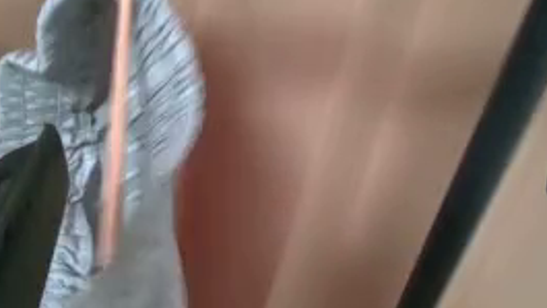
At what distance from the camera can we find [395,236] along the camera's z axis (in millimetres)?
771

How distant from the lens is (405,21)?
0.58 meters

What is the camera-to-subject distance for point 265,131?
651mm

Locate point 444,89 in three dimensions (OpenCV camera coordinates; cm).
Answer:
(16.1, -5.9, 63.7)

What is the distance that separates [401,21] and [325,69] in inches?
3.07

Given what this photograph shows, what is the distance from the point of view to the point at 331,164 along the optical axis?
0.69m

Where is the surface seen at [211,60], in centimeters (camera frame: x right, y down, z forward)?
(-5.3, -8.0, 59.3)

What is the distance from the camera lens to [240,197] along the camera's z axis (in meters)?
0.71

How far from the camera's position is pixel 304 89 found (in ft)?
2.05

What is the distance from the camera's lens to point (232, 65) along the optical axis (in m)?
0.60

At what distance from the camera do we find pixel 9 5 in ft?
1.75

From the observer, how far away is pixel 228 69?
0.60 meters

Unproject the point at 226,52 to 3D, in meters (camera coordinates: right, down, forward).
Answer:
(-0.040, -0.087, 0.588)
